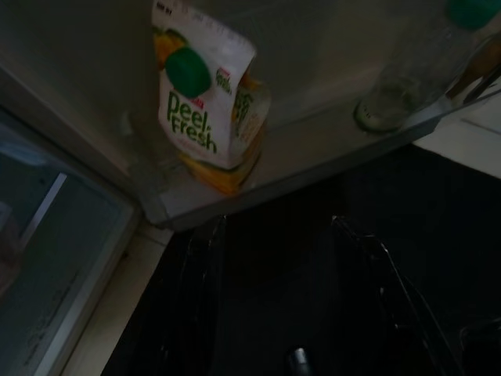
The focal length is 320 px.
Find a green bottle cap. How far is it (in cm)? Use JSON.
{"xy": [186, 70], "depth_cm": 18.1}
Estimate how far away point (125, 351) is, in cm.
61.7
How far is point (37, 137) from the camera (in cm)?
30.5
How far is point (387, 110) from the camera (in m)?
0.319
